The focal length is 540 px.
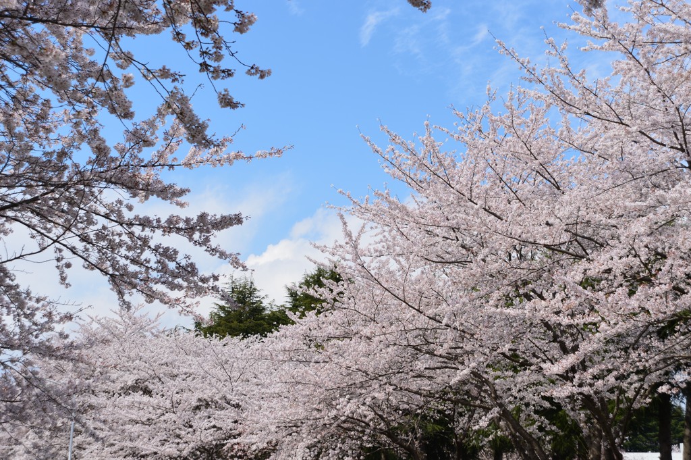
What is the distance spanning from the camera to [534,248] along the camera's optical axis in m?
7.34

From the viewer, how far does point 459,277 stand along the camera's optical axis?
6.59 meters

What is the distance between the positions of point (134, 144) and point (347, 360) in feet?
13.5

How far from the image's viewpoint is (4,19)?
379cm

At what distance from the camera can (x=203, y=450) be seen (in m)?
12.6

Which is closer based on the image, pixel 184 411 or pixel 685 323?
pixel 685 323

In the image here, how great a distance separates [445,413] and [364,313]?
18.4 ft

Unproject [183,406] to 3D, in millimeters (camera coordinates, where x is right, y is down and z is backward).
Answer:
(-3802, 4144, -12609)

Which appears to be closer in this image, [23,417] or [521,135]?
[521,135]

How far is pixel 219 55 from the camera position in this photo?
3.52 meters

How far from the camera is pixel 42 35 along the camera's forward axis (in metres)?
4.14

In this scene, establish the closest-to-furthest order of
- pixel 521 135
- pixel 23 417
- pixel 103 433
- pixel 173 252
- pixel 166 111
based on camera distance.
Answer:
pixel 166 111 < pixel 173 252 < pixel 521 135 < pixel 23 417 < pixel 103 433

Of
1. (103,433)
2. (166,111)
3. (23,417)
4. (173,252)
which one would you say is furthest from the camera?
(103,433)

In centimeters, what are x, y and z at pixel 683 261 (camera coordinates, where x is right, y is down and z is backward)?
(323, 30, -513)

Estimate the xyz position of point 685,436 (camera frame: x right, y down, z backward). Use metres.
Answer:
(7.59, 4.60, -11.95)

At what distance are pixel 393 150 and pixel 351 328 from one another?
261 cm

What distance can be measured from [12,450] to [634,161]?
1573 centimetres

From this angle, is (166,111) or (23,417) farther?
(23,417)

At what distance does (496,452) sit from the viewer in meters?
13.6

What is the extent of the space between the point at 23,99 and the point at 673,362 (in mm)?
7181

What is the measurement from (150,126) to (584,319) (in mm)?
4528

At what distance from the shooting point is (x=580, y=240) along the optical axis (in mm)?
7066

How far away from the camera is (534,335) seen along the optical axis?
7.12 m
